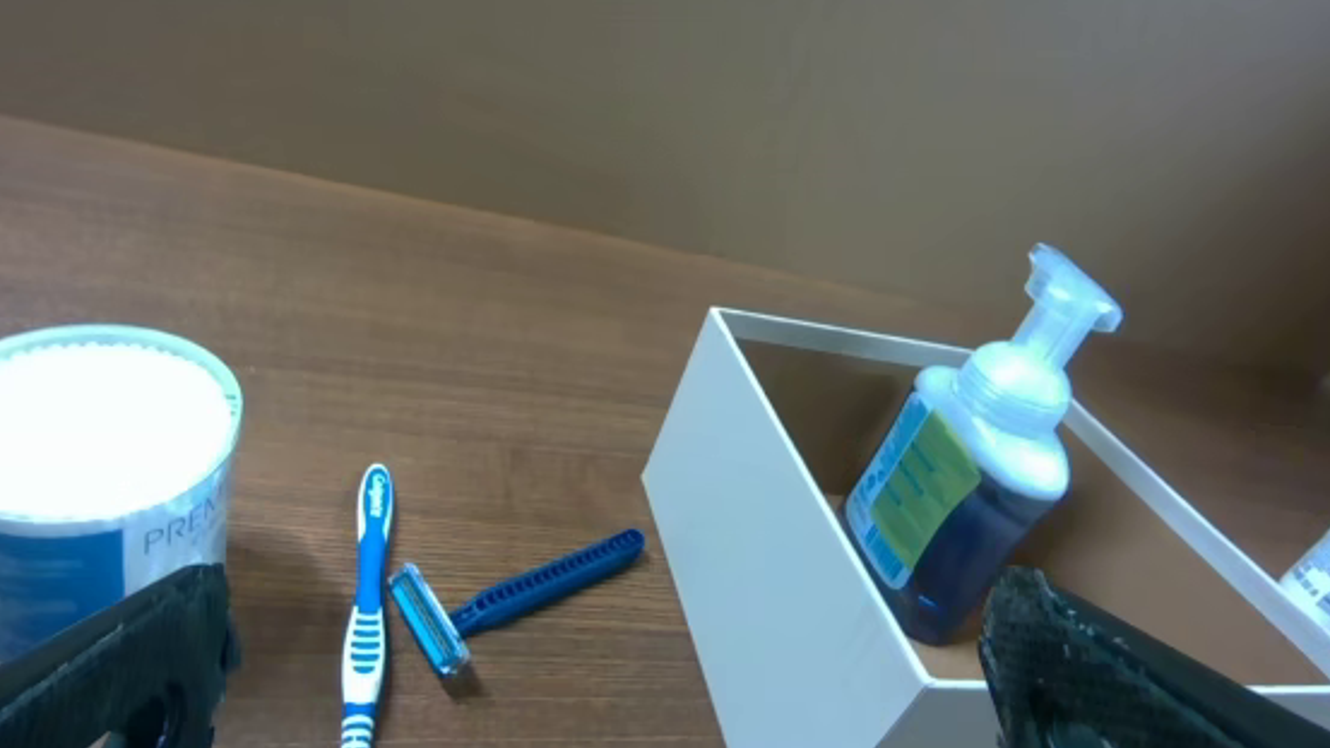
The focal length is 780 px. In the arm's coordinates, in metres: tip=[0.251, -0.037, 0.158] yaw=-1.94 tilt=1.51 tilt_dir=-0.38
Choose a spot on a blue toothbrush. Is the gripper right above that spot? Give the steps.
Blue toothbrush: at (378, 503)
Spot straight below the gripper: below the picture
Error right in the picture ~ -0.052 m
Error up in the picture ~ 0.172 m
Picture right, in the arm's axes = (cos(yaw), sin(yaw)) = (cos(-1.94), sin(-1.94)) = (-0.361, -0.933)
Picture up, in the arm's axes = (-sin(yaw), cos(yaw)) = (0.933, -0.361)
Move = error right * picture right + error up * picture up = -0.052 * (-0.361, -0.933) + 0.172 * (0.933, -0.361) = (0.179, -0.014) m
Goal = tip + move = (0.251, -0.037) + (0.179, -0.014) = (0.430, -0.051) m
Length of the move = sqrt(0.179**2 + (-0.014)**2) = 0.180 m
Lined up (within 0.02 m)? 0.180 >= 0.02, so no
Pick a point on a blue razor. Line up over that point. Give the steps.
Blue razor: at (588, 566)
Spot straight below the gripper: below the picture
Error right in the picture ~ 0.037 m
Error up in the picture ~ 0.163 m
Picture right, in the arm's axes = (cos(yaw), sin(yaw)) = (cos(-1.94), sin(-1.94)) = (-0.361, -0.933)
Picture up, in the arm's axes = (-sin(yaw), cos(yaw)) = (0.933, -0.361)
Move = error right * picture right + error up * picture up = 0.037 * (-0.361, -0.933) + 0.163 * (0.933, -0.361) = (0.139, -0.093) m
Goal = tip + move = (0.251, -0.037) + (0.139, -0.093) = (0.390, -0.130) m
Length of the move = sqrt(0.139**2 + (-0.093)**2) = 0.167 m
Already lined up (within 0.02 m)? 0.167 >= 0.02, so no
